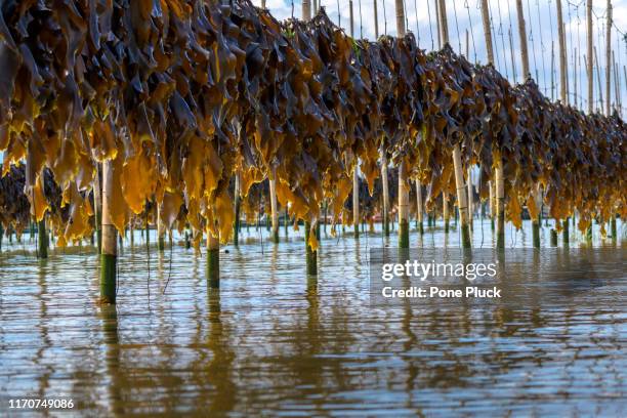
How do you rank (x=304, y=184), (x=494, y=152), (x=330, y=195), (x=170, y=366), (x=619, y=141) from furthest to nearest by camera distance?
1. (x=619, y=141)
2. (x=494, y=152)
3. (x=330, y=195)
4. (x=304, y=184)
5. (x=170, y=366)

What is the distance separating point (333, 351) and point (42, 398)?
1661 mm

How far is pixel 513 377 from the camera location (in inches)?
162

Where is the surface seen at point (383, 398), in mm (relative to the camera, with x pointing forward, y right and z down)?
(3742, 291, 783)

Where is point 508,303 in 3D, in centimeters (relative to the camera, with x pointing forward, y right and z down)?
(717, 155, 75)

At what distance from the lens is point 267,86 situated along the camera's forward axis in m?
7.34

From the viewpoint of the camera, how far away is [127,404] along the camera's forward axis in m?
3.71

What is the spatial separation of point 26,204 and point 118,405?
62.3ft

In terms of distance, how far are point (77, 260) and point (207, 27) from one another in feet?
37.6

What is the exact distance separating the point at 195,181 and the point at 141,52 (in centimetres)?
113

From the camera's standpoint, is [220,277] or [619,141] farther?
[619,141]

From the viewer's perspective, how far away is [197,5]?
6.07 metres

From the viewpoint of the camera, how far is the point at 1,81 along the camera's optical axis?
14.4ft

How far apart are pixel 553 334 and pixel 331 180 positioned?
362cm

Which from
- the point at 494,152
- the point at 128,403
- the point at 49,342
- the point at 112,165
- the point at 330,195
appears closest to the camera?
the point at 128,403

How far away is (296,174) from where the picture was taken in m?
7.82

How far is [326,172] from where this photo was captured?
28.6ft

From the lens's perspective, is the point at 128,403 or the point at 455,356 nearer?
the point at 128,403

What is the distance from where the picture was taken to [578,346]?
495 centimetres

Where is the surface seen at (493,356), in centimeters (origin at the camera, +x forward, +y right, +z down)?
(468, 93, 76)

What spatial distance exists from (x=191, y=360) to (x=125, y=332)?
131 centimetres

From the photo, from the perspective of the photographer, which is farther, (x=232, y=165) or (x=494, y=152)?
(x=494, y=152)

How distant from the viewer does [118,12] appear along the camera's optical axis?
17.6 ft
